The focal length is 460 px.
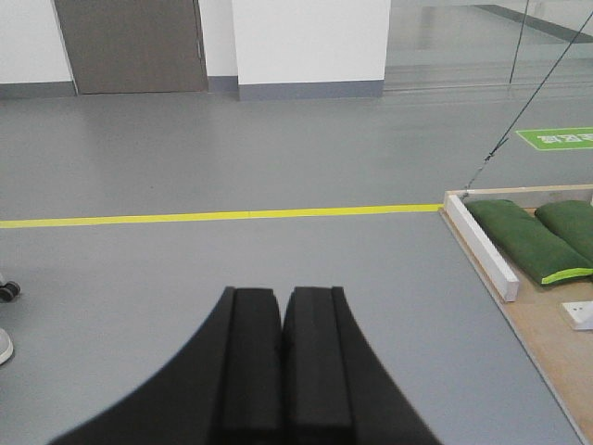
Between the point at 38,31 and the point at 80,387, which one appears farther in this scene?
the point at 38,31

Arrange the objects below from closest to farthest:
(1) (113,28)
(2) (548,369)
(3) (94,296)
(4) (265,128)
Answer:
(2) (548,369)
(3) (94,296)
(4) (265,128)
(1) (113,28)

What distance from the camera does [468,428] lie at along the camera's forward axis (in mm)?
1031

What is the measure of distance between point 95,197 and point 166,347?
38.75 inches

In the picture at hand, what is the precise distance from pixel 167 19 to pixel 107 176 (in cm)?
139.2

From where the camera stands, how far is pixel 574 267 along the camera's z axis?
1.386 m

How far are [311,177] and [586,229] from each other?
1.070m

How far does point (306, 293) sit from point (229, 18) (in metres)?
3.153

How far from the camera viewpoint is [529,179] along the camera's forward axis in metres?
2.042

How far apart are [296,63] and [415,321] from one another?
2070 millimetres

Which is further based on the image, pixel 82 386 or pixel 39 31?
pixel 39 31

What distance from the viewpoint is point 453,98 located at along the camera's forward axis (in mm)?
2951

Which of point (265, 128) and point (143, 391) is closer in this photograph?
point (143, 391)

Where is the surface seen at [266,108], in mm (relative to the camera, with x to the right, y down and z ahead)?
(-119, -596, 2936)

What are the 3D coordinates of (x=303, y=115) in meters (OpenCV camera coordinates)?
(0.113, -0.522, 2.796)

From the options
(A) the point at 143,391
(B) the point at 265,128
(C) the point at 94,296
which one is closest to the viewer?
(A) the point at 143,391

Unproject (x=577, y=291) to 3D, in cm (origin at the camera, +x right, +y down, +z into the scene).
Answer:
(87.5, 27.1, 137.6)

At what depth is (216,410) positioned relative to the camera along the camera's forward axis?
0.281 feet

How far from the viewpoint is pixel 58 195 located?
204.2cm

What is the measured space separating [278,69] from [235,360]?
9.833ft

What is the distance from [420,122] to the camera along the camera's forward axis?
2.628 m

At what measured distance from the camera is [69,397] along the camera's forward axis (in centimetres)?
113.8

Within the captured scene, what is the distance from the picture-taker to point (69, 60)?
317.6cm
